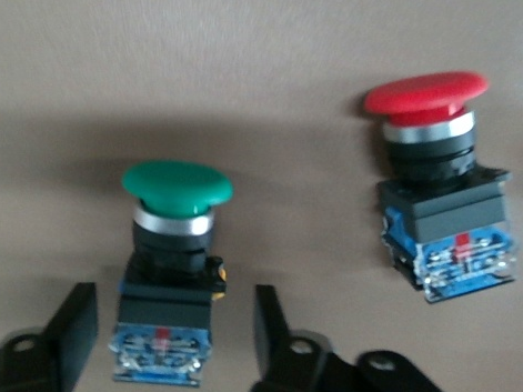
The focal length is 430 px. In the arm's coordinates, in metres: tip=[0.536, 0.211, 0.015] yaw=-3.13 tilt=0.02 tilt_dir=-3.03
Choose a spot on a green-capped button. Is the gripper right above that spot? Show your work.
Green-capped button: at (177, 190)
Going straight down, the gripper lands at: (177, 306)
Error right in the image ~ 0.002 m
Error up in the image ~ 0.046 m
Image right, in the arm's axes = (cos(yaw), sin(yaw)) = (cos(-3.13), sin(-3.13)) = (-1.000, -0.012)
Image up, in the arm's axes = (-sin(yaw), cos(yaw)) = (0.012, -1.000)
Move = error right * image right + error up * image up = 0.002 * (-1.000, -0.012) + 0.046 * (0.012, -1.000) = (-0.001, -0.046) m
Goal = tip + move = (0.536, 0.211) + (-0.001, -0.046) = (0.535, 0.165) m
Distance to move = sqrt((-0.001)**2 + (-0.046)**2) = 0.046 m
Lined up (within 0.02 m)? 0.046 >= 0.02, so no
